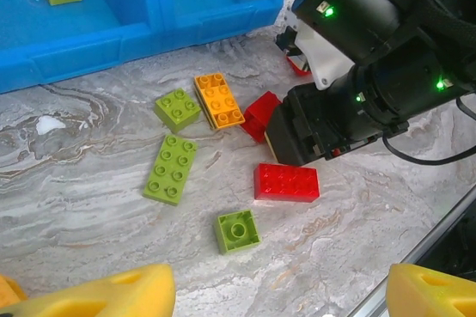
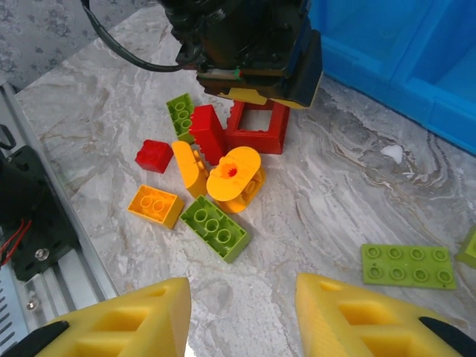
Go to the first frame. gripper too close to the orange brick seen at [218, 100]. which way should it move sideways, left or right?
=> right
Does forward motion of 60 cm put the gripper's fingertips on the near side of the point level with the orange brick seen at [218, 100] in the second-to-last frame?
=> nope
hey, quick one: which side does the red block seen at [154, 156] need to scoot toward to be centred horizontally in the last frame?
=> right
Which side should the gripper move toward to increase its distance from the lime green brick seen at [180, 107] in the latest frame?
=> right
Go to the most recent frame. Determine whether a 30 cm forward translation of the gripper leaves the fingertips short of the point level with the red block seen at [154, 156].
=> nope
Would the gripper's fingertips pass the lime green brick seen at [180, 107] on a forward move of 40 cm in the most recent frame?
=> yep
